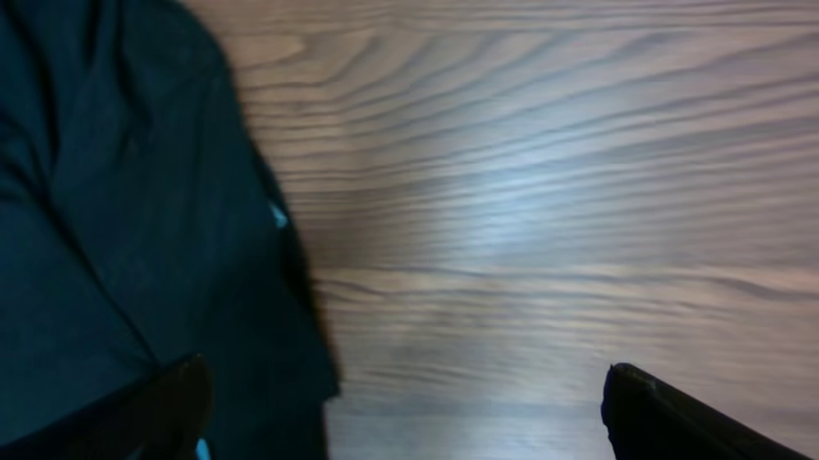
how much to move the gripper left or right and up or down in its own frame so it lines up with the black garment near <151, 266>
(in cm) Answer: You'd move 13.0 centimetres left and 3.5 centimetres down.
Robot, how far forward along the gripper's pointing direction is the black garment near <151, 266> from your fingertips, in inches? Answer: Still 4.2 inches.
